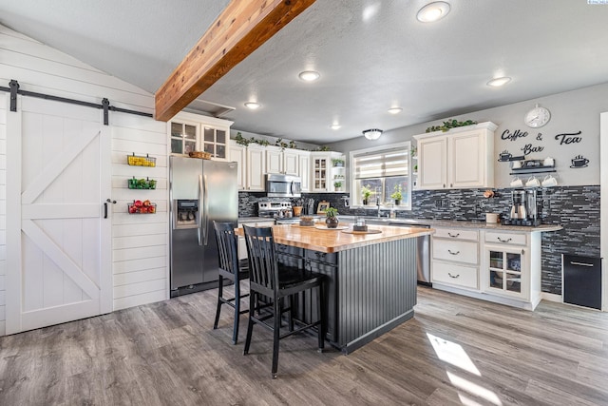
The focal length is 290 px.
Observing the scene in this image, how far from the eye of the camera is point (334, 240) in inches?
89.7

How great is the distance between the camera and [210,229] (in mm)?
3922

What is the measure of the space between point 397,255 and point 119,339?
2628 millimetres

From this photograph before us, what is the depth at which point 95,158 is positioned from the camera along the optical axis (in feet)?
10.3

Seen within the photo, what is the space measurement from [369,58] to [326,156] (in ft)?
11.4

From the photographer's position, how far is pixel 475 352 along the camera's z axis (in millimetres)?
2338

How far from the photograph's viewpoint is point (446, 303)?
3455 mm

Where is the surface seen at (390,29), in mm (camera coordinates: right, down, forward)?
(638, -1275, 2162)

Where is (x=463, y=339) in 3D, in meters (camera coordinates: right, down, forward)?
(1.37, 1.18, 2.54)

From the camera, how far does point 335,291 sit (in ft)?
7.50

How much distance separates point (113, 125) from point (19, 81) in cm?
80

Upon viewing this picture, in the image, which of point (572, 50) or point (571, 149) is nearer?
point (572, 50)

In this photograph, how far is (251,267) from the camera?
7.66ft

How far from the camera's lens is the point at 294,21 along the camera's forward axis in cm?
209

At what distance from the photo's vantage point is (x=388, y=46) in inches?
95.0

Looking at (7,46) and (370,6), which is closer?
(370,6)

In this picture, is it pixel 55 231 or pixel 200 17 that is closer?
pixel 200 17

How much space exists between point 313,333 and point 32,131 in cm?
321

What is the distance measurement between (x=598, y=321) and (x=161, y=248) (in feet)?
15.6

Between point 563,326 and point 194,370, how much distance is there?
3.33m

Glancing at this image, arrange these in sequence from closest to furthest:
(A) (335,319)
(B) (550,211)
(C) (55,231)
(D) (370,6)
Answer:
(D) (370,6), (A) (335,319), (C) (55,231), (B) (550,211)

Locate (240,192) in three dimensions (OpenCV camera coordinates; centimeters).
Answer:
(-115, -19, 536)

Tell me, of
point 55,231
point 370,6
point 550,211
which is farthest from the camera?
point 550,211
